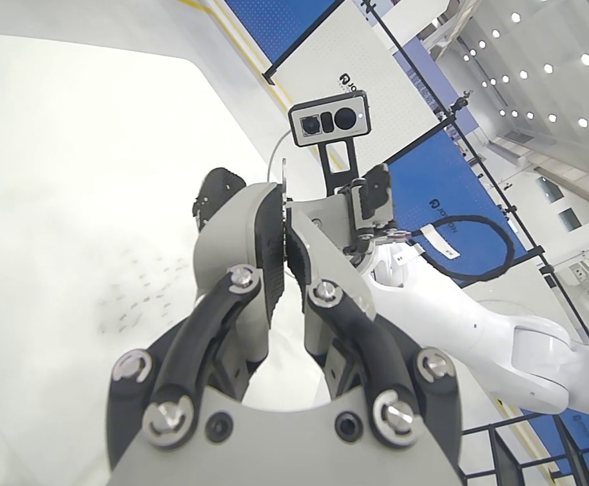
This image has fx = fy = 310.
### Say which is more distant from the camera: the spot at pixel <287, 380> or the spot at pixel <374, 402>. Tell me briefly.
The spot at pixel <287, 380> is further.

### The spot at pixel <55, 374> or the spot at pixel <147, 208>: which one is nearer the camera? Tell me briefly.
The closer one is the spot at pixel <55, 374>.

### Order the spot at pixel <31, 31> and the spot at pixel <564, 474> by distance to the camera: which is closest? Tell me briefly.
Should be the spot at pixel <31, 31>.

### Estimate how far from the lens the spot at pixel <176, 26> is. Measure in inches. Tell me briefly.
It's roughly 82.7 inches from the lens.

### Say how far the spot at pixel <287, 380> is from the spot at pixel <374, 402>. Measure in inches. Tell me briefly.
I get 15.5 inches.

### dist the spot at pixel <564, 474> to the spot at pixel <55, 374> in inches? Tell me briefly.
254.2 inches

